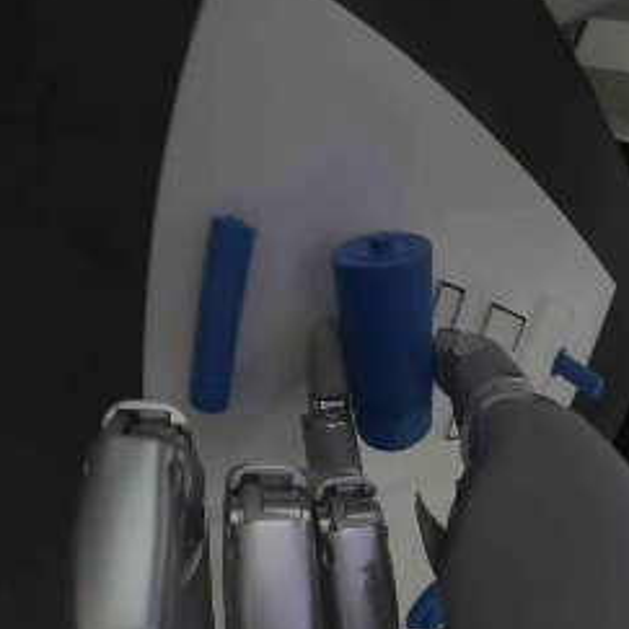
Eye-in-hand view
The point at x=195, y=117 closer than the point at x=430, y=141? Write 1 for yes and 0 for no. -> 1
The point at x=552, y=242 closer than the point at x=423, y=47? Write 1 for yes and 0 for no. -> 0
The point at x=288, y=358 closer than the point at x=526, y=117? Write 1 for yes and 0 for no. -> 1
What's the as-the-crow-flies distance from the point at x=195, y=117 to the point at x=430, y=141? Report lengths in centimeters. A rough figure will do. -> 9
Depth of the point at x=216, y=389 from the viewer? Report lengths in centimeters. A rough figure will do. -> 12
